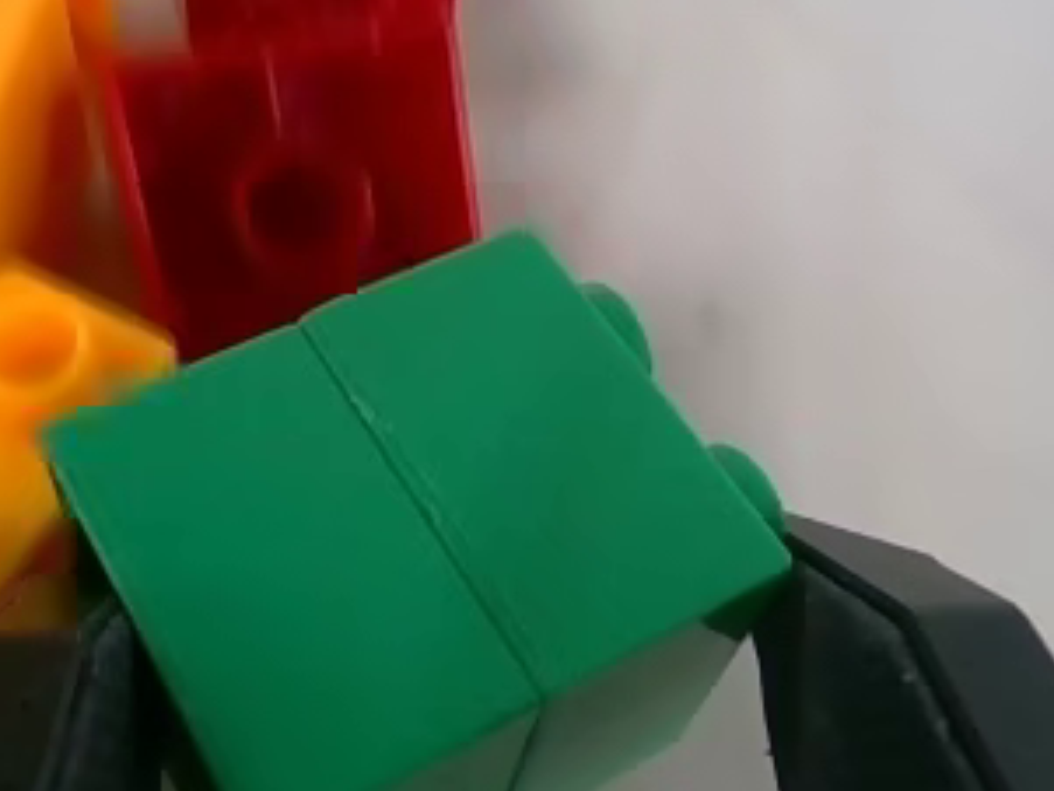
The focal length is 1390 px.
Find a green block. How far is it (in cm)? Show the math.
Location: (348, 687)
Opposite edges: (172, 692), (448, 563)
Size in pixels = √((448 - 172)² + (692 - 563)²) = 305 px
Actual size ≈ 1.9 cm
Depth = focal length × actual size / size in pixels = 1390 × 1.9 / 305 = 8.7 cm
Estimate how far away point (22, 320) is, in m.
0.11
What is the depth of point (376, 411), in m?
0.10
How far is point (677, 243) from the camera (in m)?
0.14
